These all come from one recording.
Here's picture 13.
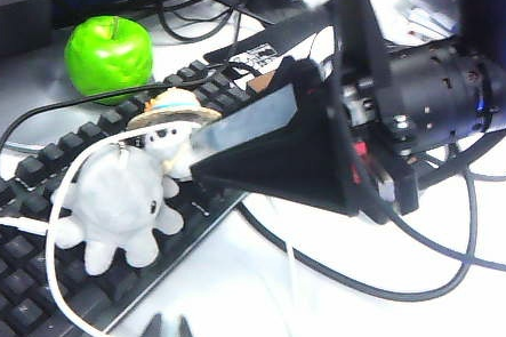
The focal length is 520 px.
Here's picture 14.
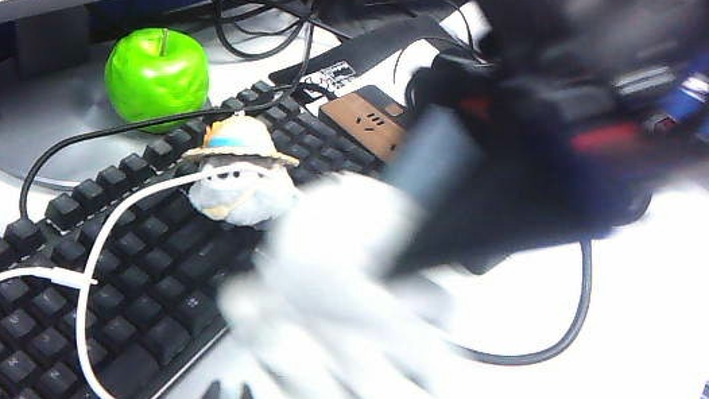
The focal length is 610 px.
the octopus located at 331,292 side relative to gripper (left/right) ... right
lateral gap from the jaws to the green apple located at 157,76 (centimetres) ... left: 9
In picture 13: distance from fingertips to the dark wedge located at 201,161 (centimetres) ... 19
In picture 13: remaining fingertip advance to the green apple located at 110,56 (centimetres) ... 36
